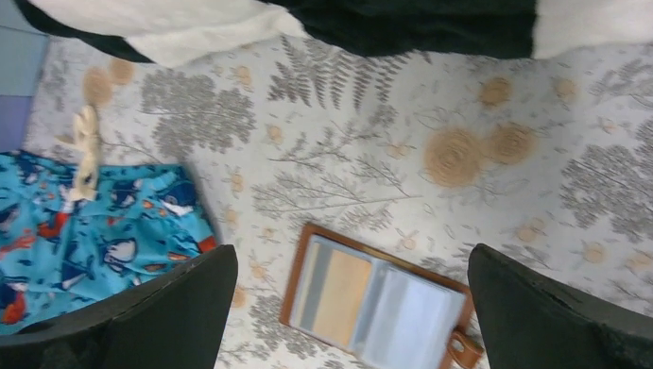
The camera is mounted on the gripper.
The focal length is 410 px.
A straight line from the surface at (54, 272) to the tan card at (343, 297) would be 30 cm long.
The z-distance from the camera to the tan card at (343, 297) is 35 cm.
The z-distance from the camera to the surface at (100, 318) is 8 cm.
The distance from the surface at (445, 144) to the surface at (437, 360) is 18 cm.
